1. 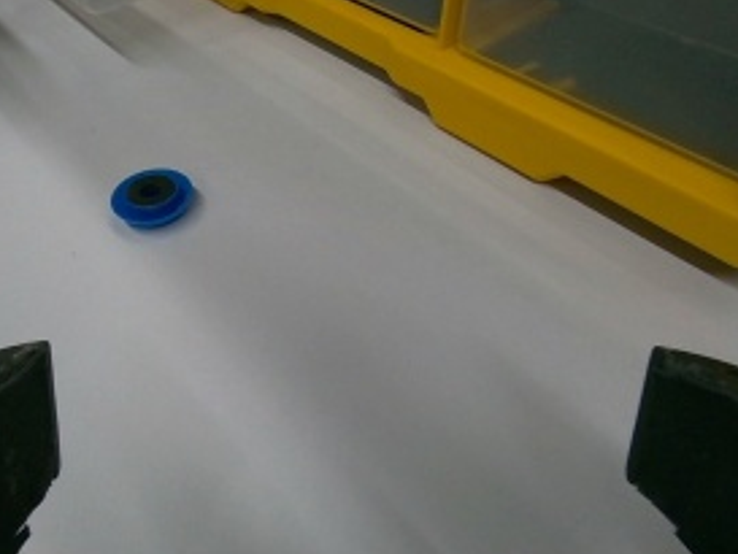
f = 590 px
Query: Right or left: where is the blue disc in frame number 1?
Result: left
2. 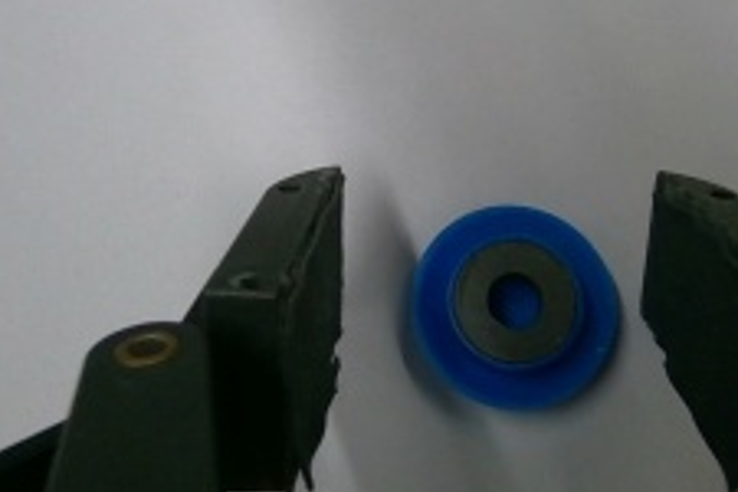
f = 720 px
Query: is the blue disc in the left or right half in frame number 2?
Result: right
